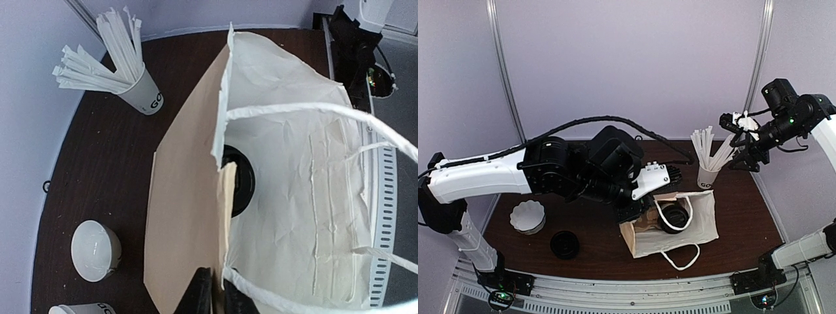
Q1. What is the distance between the camera and the lid at (241, 187)?
A1. 27.3 cm

Q2. camera to the spot at (105, 302) distance pls
A2. 36.5 cm

Q3. Find the depth of the spot at (380, 264).
A3. 25.7 cm

Q4. How far is it from the lid at (241, 187) over to the spot at (199, 10)?
A4. 53.7 cm

Q5. The spot at (350, 78) further away than the spot at (53, 174)? Answer yes or no.
A5. no

Q6. Distance of the spot at (69, 19) from camera < 22 cm? Answer yes or no.
A6. no

